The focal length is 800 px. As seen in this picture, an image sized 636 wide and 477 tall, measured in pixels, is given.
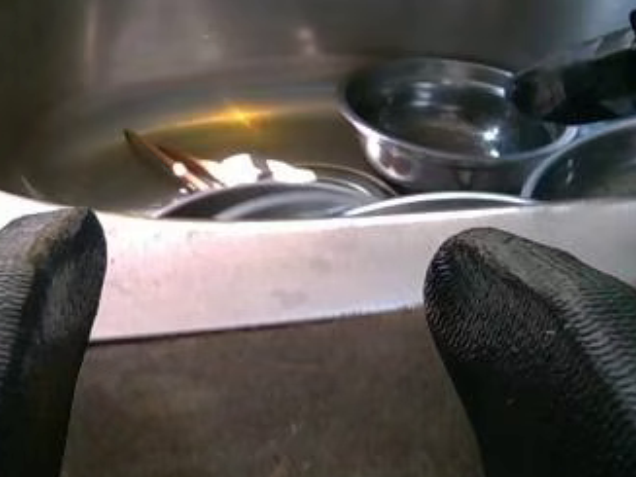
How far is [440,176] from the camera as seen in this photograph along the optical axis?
523mm

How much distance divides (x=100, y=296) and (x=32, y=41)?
0.398 meters

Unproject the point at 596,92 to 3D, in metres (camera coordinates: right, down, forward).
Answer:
(0.100, -0.054, 0.297)

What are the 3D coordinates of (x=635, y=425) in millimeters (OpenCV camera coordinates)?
(25, 15, 68)

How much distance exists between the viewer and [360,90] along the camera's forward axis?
581mm

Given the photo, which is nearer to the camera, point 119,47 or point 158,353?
point 158,353

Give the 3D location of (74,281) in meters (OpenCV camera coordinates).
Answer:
(-0.029, 0.005, 0.093)

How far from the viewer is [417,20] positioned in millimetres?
615

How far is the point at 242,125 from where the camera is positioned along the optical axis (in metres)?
0.593

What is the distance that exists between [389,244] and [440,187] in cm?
40.1

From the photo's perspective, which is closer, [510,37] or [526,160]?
[526,160]

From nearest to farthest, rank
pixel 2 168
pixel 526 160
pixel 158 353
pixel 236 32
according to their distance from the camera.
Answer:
1. pixel 158 353
2. pixel 2 168
3. pixel 526 160
4. pixel 236 32

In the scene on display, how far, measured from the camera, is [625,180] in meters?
0.437

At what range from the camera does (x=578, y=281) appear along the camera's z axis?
8.5 centimetres

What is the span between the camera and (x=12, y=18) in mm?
430

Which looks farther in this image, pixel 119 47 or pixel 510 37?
pixel 510 37

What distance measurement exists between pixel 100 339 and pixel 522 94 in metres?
0.259

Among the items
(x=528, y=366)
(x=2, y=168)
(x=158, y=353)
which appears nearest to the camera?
(x=528, y=366)

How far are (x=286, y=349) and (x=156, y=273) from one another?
24mm

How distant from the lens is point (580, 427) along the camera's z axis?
0.074 m

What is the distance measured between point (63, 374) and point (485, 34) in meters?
0.573

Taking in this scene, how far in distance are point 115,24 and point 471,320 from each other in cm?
47.9

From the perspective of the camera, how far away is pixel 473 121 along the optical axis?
1.984 feet
